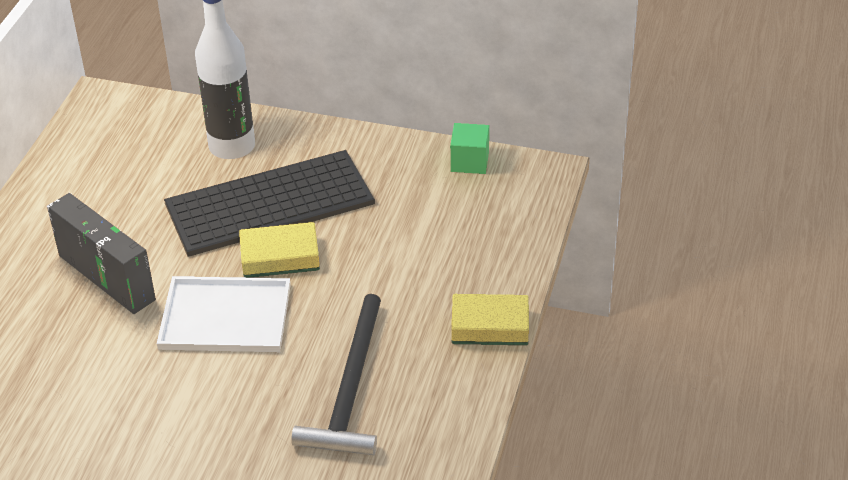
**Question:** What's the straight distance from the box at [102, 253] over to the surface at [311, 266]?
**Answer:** 0.30m.

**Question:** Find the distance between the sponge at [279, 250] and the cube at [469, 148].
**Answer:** 0.35m.

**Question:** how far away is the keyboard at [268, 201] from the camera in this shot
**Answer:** 2.41m.

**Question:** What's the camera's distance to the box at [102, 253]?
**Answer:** 2.23m.

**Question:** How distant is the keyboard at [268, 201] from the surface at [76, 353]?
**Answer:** 0.39m.

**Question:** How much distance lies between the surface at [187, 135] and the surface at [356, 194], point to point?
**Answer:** 0.33m.

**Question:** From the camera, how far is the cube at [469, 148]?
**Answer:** 2.44m.

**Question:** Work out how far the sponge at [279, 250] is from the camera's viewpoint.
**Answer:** 2.31m.

